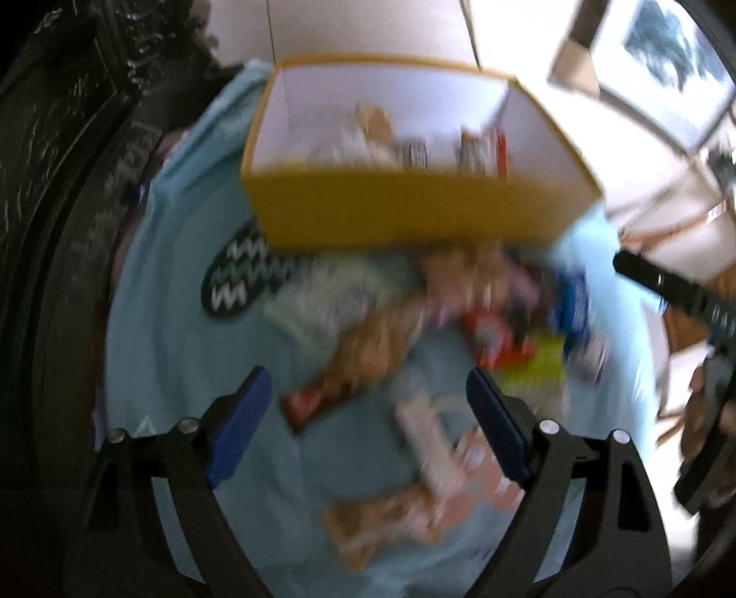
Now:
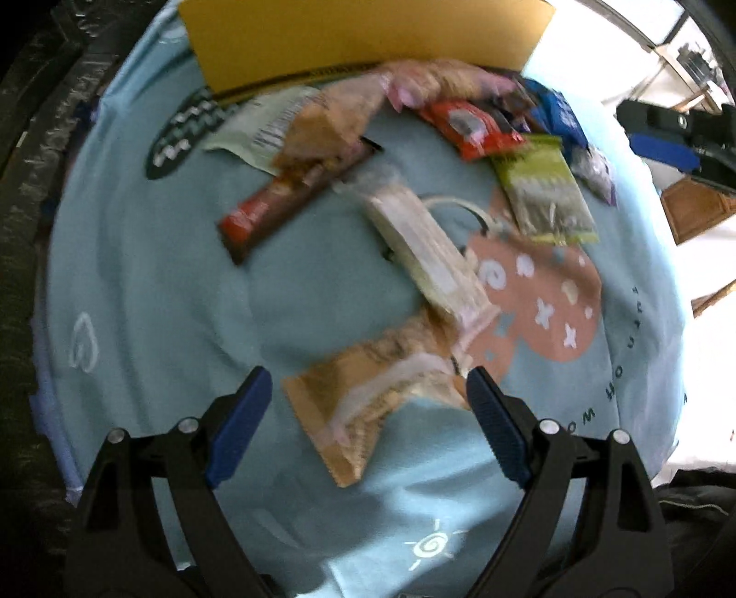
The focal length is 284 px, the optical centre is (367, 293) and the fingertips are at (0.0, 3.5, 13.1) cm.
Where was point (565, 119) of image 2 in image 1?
[576, 313]
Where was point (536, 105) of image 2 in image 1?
[554, 304]
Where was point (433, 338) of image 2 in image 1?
[422, 500]
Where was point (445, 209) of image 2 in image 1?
[452, 410]
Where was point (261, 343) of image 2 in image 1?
[307, 487]
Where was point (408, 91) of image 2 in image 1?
[447, 312]
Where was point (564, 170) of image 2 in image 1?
[557, 370]
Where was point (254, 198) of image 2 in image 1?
[311, 388]
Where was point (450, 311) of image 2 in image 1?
[436, 489]
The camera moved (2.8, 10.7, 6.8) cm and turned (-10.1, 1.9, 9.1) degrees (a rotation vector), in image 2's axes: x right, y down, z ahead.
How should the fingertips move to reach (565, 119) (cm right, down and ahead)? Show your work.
Match in image 1: (576, 313)
Lens distortion: too large to triangulate
Depth ≈ 17.4 cm
Right of the camera ≈ 18.1 cm
Down from the camera ≈ -15.9 cm
From the fingertips = (right, down, depth) - fingertips = (18.1, -15.9, 17.4) - (0.0, 3.5, 13.1) = (18.1, -19.4, 4.3) cm
If I closed now, would that point be between the fingertips? no
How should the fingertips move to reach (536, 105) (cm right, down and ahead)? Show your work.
Match in image 1: (554, 304)
Lens distortion: too large to triangulate
Depth ≈ 18.2 cm
Right of the camera ≈ 15.5 cm
Down from the camera ≈ -17.3 cm
From the fingertips = (right, down, depth) - fingertips = (15.5, -17.3, 18.2) - (0.0, 3.5, 13.1) = (15.5, -20.8, 5.1) cm
If I closed now, would that point be between the fingertips? no
